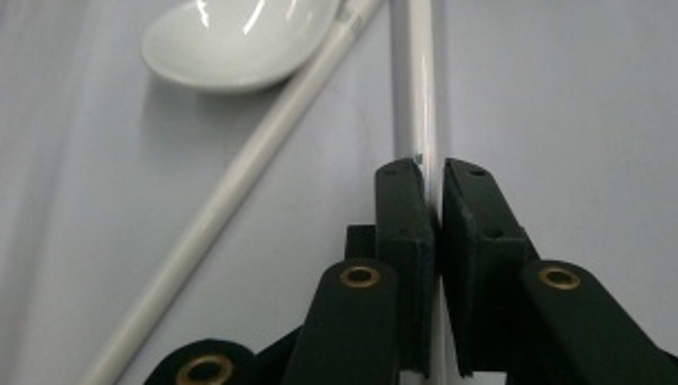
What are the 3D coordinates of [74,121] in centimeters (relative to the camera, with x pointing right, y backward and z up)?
(-7.6, -14.7, 2.1)

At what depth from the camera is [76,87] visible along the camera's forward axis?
0.500ft

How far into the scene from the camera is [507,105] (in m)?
0.131

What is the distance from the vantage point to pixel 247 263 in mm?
123

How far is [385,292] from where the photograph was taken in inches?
2.59

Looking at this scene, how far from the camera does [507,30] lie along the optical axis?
0.142m

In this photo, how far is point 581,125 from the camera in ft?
0.412

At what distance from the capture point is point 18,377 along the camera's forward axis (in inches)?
4.68

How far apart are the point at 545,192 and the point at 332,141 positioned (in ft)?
0.191

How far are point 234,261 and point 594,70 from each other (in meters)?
0.113

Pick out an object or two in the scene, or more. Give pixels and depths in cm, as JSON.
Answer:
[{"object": "white ceramic spoon", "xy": [252, 18], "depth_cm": 14.5}]

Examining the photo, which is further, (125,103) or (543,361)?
(125,103)

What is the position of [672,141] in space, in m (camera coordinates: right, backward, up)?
(0.089, -0.120, 0.014)

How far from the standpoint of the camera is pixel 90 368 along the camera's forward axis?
0.385 ft

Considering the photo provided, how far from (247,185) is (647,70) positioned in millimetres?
118

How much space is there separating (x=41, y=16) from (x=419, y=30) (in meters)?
0.126

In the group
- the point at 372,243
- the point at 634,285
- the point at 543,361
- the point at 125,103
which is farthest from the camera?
the point at 125,103

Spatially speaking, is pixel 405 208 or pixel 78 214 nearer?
pixel 405 208
